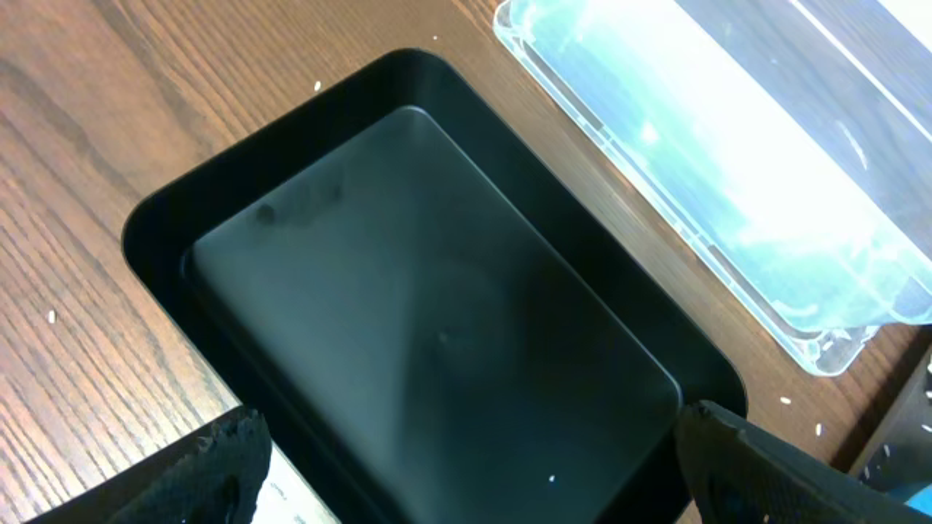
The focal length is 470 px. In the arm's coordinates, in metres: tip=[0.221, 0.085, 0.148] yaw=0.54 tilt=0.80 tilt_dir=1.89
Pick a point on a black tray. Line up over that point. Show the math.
Black tray: at (412, 304)
Going straight down, the gripper lands at: (399, 421)
Error right in the image ≈ 0.004 m
Error up in the image ≈ 0.061 m
Image right, in the arm's axes = (cos(yaw), sin(yaw)) = (cos(0.54), sin(0.54)) = (0.858, 0.514)
Image up, in the arm's axes = (-sin(yaw), cos(yaw)) = (-0.514, 0.858)
Move = error right · image right + error up · image up = 0.004 · (0.858, 0.514) + 0.061 · (-0.514, 0.858) = (-0.028, 0.054) m
Goal = tip + move = (0.221, 0.085) + (-0.028, 0.054) = (0.193, 0.139) m
Length of the move = √((-0.028)² + 0.054²) = 0.061 m
Lined up before moving (within 0.02 m)? 0.061 ≥ 0.02, so no
